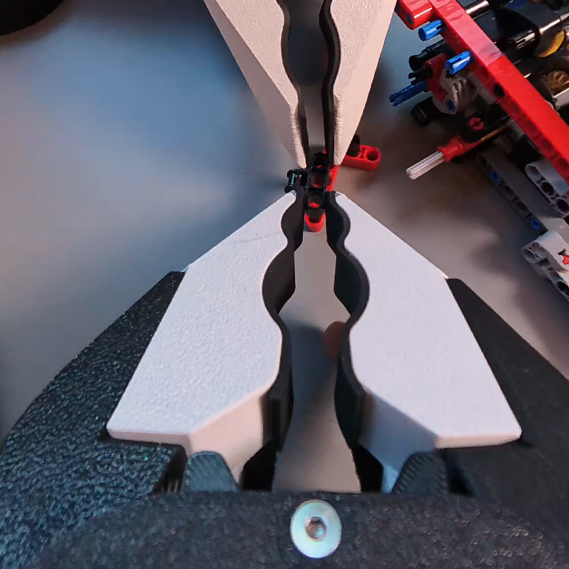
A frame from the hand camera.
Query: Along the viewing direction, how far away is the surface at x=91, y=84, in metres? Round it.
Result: 0.19 m
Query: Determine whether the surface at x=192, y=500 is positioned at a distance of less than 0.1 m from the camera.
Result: Yep
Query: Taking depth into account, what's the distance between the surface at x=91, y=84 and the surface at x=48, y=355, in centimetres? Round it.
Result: 12 cm
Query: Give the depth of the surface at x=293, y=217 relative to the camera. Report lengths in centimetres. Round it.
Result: 12 cm
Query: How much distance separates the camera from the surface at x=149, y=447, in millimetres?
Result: 68 mm
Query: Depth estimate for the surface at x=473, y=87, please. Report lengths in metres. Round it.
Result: 0.15 m
